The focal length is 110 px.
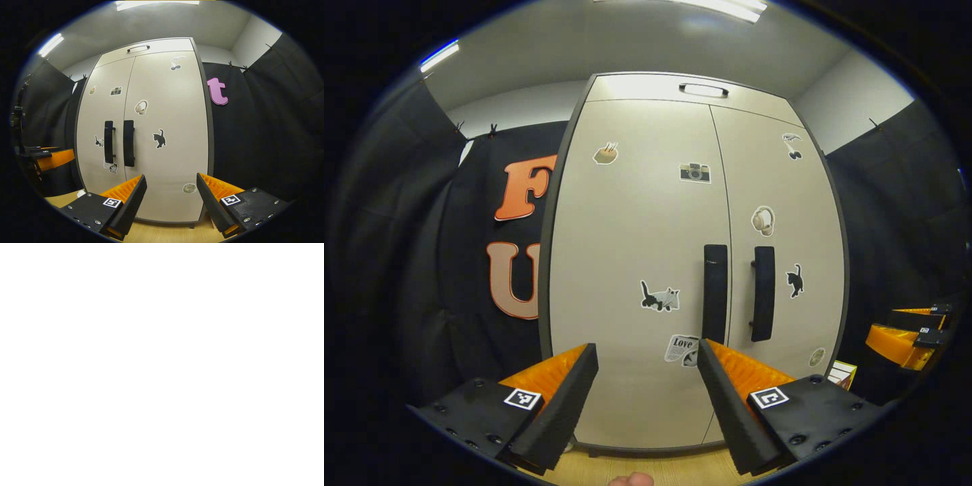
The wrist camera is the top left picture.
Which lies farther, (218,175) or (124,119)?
(218,175)

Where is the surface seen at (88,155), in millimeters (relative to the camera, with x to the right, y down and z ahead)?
(-280, 138, 315)

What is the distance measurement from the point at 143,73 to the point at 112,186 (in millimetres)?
469

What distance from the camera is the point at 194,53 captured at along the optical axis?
33.4 centimetres

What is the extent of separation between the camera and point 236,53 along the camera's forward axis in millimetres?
1202

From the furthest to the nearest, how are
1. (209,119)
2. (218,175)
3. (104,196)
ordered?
(218,175)
(209,119)
(104,196)

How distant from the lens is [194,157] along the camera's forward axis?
0.876 ft

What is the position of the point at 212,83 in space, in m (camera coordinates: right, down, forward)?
(0.393, -0.343, 0.731)

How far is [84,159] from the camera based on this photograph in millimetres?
315

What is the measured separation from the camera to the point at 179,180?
261 millimetres

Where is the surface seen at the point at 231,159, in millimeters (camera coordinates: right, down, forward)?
(487, 300, 599)

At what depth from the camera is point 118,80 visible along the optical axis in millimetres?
352

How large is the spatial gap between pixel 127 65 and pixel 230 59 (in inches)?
69.91

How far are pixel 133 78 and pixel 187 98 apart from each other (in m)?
0.20

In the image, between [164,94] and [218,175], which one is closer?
[164,94]

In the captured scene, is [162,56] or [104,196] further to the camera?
[162,56]

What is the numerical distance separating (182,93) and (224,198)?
0.30m

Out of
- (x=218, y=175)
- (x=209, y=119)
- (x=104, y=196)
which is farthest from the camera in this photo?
(x=218, y=175)

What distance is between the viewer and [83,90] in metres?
0.38

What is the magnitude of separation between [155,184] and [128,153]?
133 mm

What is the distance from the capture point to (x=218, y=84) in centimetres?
72.0

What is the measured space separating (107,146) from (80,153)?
7.48 inches

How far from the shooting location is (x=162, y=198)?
256mm
